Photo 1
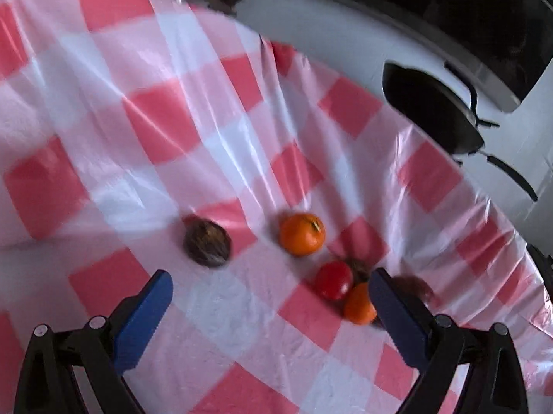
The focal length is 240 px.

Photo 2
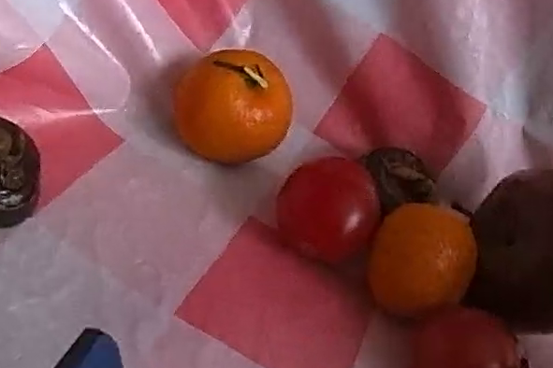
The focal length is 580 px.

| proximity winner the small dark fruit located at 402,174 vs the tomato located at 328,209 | The tomato. |
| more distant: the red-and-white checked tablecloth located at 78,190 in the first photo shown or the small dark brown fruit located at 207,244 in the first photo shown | The small dark brown fruit. |
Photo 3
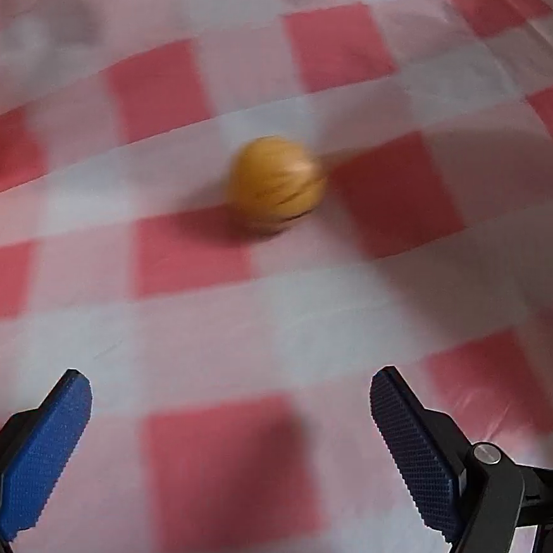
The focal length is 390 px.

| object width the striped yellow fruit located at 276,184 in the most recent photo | 5 centimeters. |
